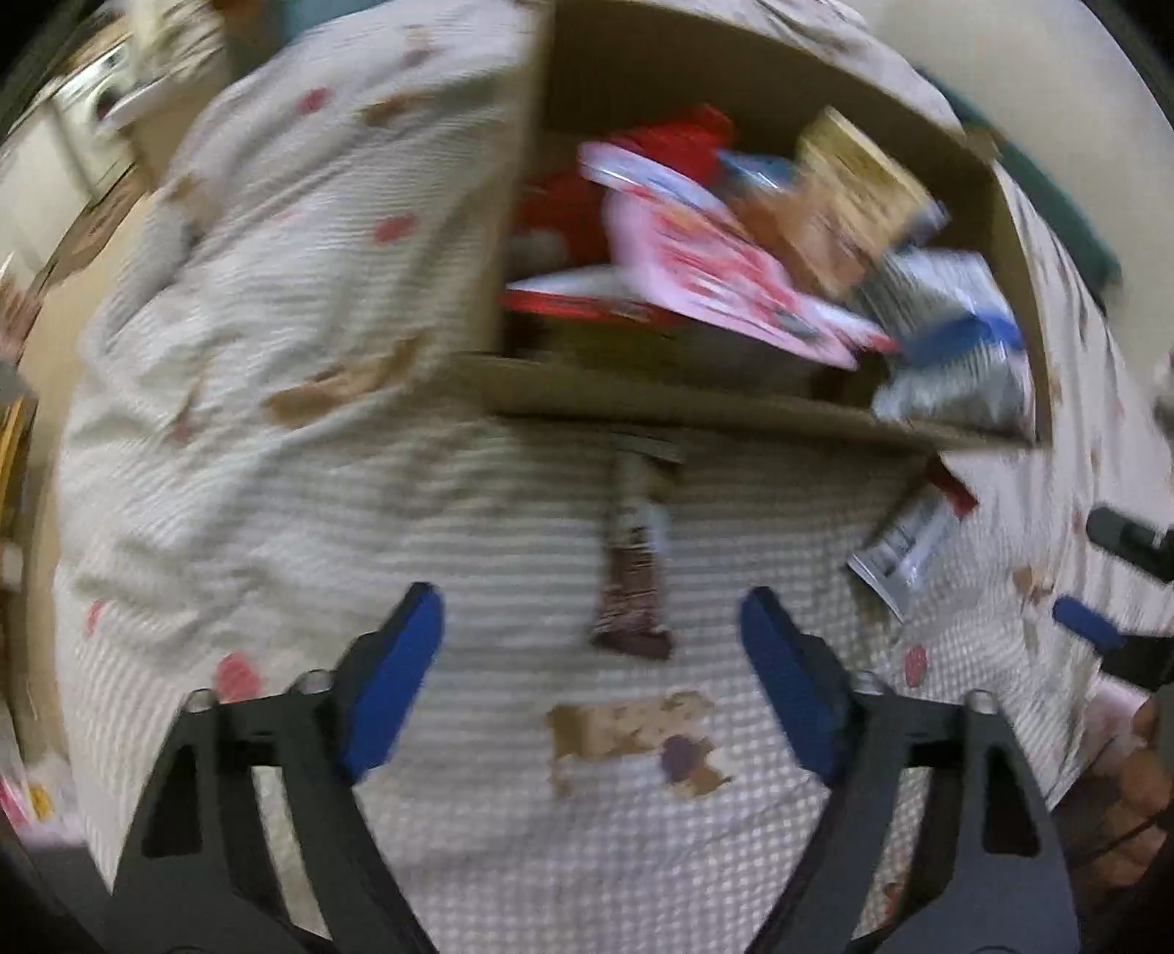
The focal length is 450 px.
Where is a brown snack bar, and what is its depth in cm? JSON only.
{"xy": [629, 624], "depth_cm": 15.0}
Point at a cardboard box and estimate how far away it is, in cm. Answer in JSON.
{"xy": [605, 94], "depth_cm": 17.5}
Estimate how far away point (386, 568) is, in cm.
14.6
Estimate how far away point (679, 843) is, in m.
0.125
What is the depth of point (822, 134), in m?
0.138
